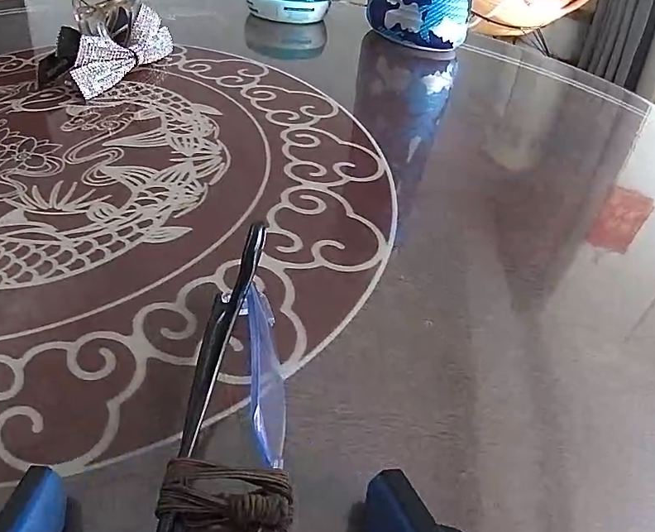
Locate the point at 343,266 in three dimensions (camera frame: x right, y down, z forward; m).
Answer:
(0.006, 0.000, 0.182)

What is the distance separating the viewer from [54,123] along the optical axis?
0.762 ft

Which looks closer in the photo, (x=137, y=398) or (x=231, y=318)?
(x=137, y=398)

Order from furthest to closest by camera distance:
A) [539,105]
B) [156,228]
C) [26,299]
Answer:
[539,105], [156,228], [26,299]

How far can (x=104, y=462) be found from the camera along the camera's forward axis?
0.11 metres

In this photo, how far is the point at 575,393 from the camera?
16.1cm

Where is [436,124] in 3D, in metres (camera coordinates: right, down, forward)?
(0.066, -0.083, 0.287)

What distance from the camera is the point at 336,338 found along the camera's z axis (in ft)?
0.52

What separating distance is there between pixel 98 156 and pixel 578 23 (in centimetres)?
271.0

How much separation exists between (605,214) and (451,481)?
0.20 metres

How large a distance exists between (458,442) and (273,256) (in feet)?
0.29

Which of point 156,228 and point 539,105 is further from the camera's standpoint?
point 539,105

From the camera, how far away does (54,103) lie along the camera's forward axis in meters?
0.25

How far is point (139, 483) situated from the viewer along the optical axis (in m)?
0.11

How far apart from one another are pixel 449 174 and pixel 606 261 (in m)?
0.09

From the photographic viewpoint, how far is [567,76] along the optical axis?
46.1 cm

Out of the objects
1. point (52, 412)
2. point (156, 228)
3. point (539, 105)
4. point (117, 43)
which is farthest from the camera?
point (539, 105)

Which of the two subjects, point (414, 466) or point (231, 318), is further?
point (231, 318)

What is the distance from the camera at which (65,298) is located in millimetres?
150

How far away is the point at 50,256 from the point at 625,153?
391 millimetres

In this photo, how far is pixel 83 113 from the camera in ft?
0.79

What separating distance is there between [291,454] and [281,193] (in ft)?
0.38

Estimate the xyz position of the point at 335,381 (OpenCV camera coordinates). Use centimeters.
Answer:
(0.3, 3.3, 14.6)
